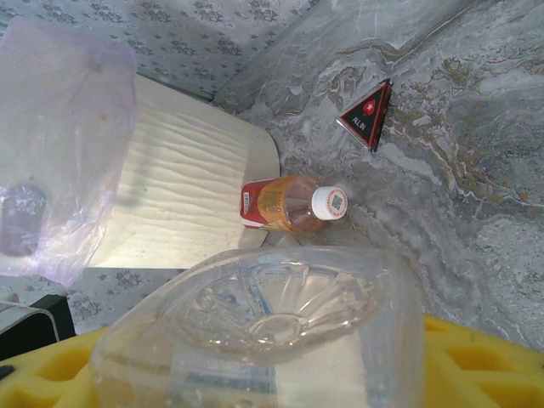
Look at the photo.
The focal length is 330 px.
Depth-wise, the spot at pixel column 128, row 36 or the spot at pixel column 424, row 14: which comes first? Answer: the spot at pixel column 424, row 14
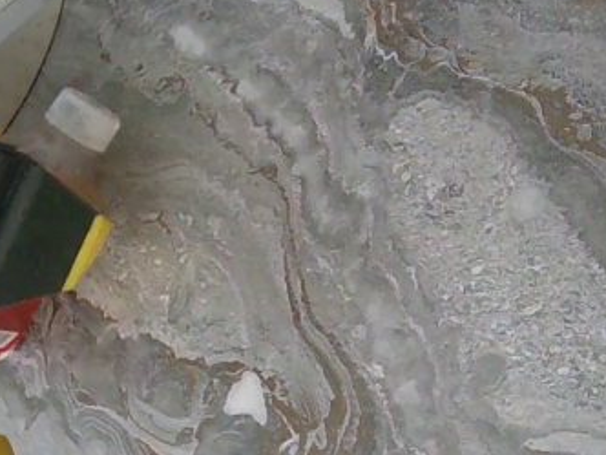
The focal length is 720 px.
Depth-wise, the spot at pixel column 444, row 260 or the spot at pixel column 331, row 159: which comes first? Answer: the spot at pixel column 444, row 260
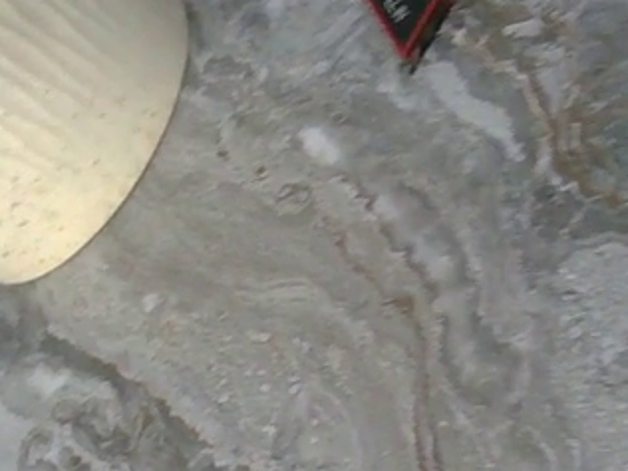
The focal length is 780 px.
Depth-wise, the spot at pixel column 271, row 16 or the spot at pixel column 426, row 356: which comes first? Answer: the spot at pixel column 426, row 356
